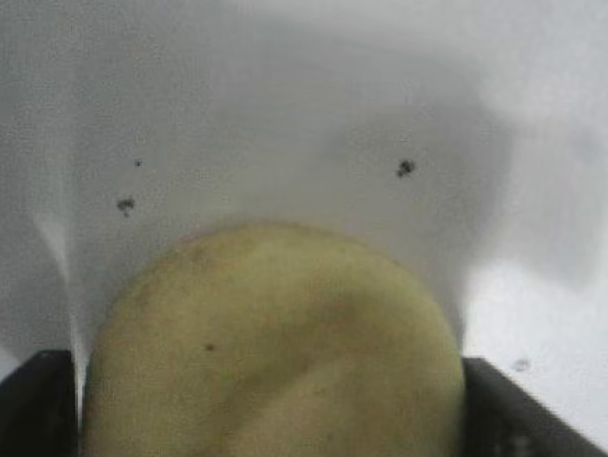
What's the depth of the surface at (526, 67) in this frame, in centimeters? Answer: 10.7 centimeters
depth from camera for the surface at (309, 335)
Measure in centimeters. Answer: 9.9 centimeters
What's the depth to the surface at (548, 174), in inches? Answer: 4.5 inches
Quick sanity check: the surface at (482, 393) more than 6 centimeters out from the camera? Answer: yep
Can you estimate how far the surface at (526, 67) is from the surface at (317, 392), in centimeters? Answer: 5.6 centimeters
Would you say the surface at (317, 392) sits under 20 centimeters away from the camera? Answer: yep
